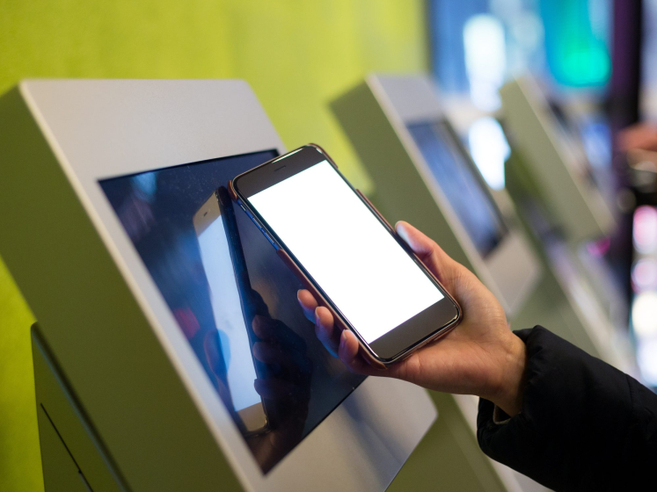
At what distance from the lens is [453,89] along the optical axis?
2.17 m

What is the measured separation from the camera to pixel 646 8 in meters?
2.70

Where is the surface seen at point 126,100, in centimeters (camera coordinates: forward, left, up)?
(38, 14, 10)

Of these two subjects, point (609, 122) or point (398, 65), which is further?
point (609, 122)

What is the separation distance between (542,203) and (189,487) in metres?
1.27

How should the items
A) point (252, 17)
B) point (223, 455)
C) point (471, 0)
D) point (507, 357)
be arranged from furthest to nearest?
1. point (471, 0)
2. point (252, 17)
3. point (507, 357)
4. point (223, 455)

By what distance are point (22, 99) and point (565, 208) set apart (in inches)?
48.4

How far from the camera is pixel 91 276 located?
316 mm

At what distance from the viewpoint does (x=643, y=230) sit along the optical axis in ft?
9.34

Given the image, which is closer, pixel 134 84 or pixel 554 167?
pixel 134 84

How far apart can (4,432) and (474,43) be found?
2.28 m

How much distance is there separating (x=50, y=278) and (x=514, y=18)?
9.19ft

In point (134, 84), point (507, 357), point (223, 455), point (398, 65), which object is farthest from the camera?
point (398, 65)

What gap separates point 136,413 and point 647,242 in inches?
119

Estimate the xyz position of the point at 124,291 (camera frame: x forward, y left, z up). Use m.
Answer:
(0.31, 0.11, -0.03)

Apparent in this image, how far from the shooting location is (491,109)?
238 cm

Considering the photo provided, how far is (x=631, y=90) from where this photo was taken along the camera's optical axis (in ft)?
8.93

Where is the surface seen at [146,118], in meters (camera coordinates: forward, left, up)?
(0.39, 0.13, 0.09)

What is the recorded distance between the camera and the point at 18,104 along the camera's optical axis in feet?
1.03

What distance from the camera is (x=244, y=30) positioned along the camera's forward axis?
1.01 meters

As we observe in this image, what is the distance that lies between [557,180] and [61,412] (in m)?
1.19

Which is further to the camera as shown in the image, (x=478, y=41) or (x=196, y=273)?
(x=478, y=41)

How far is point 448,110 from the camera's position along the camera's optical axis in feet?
6.83
